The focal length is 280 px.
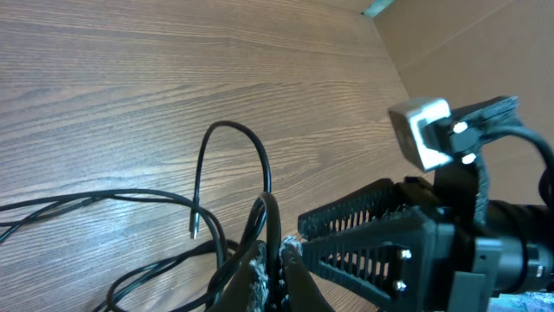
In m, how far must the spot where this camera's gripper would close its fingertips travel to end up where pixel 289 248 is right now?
0.01

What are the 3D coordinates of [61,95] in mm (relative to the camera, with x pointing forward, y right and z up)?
(347, -270, 76)

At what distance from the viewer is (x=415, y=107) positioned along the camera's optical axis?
16.6 centimetres

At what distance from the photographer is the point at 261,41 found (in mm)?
603

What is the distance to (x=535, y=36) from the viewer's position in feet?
2.30

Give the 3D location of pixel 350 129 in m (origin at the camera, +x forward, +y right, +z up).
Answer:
(0.680, 0.174, 0.065)

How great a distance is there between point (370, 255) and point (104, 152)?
1.107 feet

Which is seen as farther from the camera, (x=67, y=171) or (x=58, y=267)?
(x=67, y=171)

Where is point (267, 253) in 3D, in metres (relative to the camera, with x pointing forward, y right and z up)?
(0.086, -0.003, -0.030)

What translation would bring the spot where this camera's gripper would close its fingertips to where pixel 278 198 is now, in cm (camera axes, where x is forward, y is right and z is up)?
(39.3, 0.2, -3.8)

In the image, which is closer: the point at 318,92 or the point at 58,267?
the point at 58,267

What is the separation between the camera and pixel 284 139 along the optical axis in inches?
21.39

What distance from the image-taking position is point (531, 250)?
0.536 feet

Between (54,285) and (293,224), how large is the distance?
32.5 cm

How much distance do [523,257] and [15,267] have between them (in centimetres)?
42.1

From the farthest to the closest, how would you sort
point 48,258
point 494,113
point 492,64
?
point 492,64
point 48,258
point 494,113

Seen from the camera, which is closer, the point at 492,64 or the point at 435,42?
the point at 492,64

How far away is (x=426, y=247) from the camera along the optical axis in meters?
0.15

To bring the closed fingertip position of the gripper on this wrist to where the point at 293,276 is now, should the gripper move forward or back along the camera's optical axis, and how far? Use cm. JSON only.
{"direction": "back", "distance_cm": 2.7}

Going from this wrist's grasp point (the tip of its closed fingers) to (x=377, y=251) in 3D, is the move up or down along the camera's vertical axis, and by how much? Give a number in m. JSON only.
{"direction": "down", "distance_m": 0.025}

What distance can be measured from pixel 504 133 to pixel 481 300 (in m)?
0.09

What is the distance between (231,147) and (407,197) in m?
0.33

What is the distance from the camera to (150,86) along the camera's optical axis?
0.42 m

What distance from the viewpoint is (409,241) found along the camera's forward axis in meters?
0.15

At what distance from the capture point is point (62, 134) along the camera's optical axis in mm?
334

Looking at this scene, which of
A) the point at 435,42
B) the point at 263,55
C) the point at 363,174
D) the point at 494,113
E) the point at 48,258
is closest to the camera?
the point at 494,113

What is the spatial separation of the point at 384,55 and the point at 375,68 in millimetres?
109
